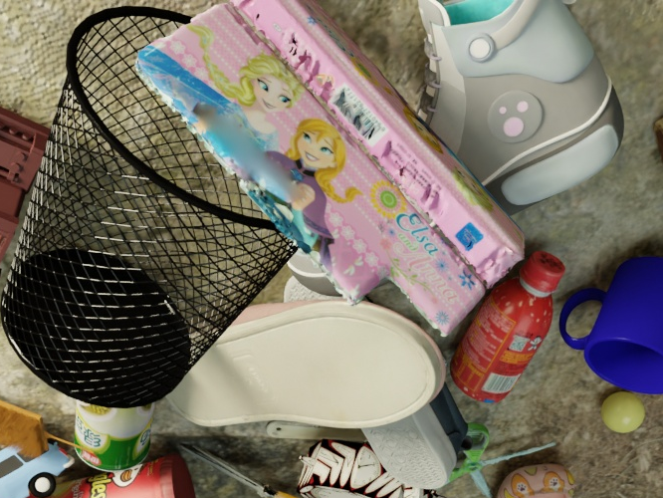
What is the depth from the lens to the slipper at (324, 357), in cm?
72.9
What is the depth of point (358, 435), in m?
0.89
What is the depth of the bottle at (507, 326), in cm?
77.2
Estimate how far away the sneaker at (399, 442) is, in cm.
78.0
